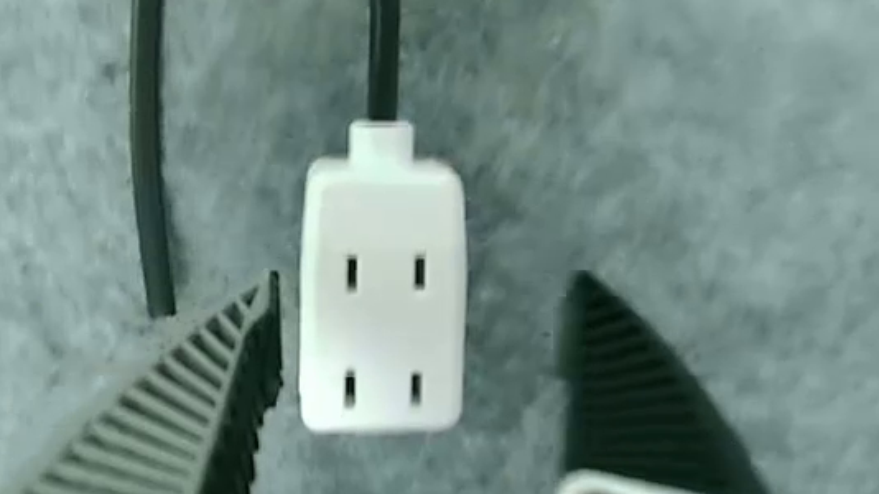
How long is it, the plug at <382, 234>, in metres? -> 0.05 m
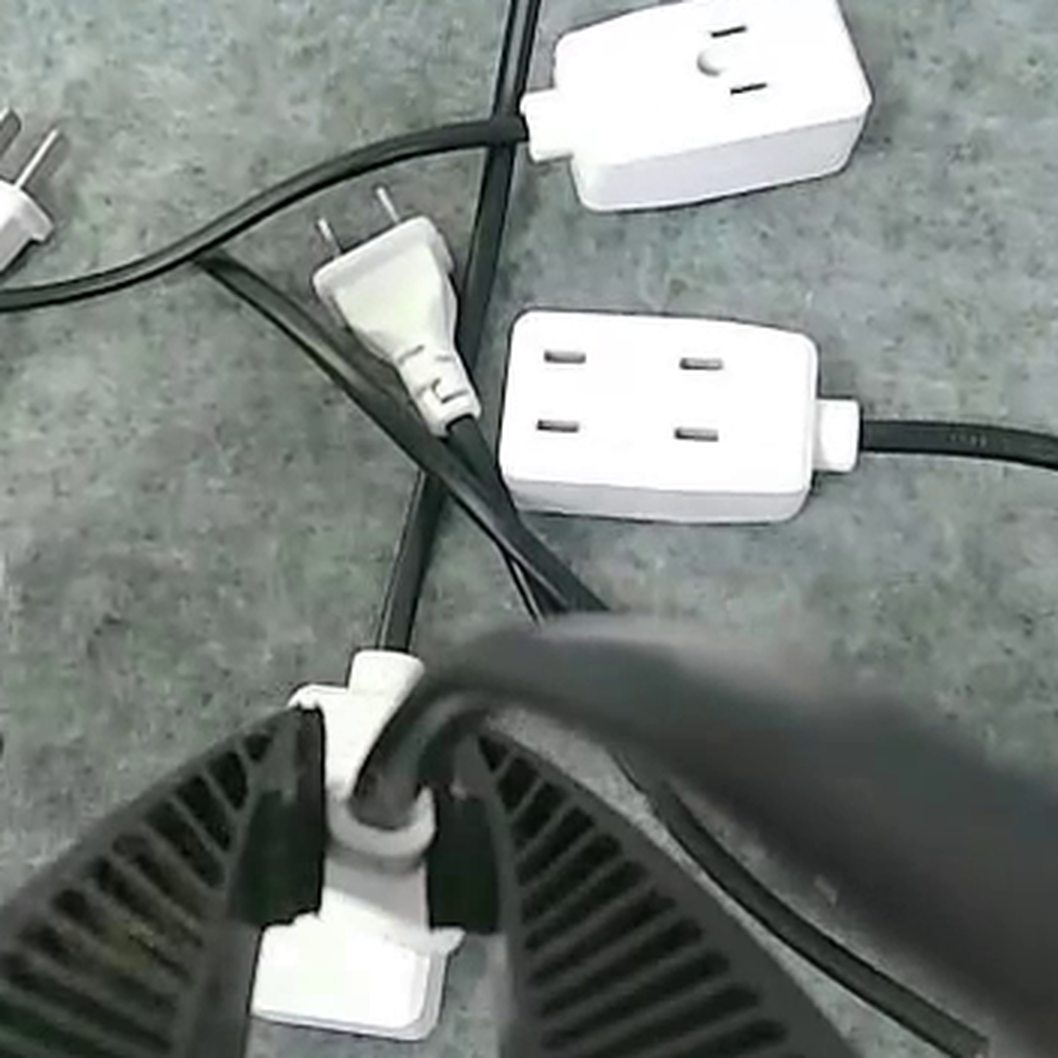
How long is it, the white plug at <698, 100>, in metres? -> 0.06 m
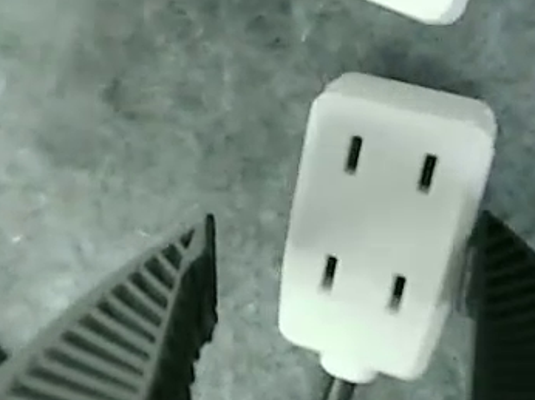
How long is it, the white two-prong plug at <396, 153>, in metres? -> 0.05 m
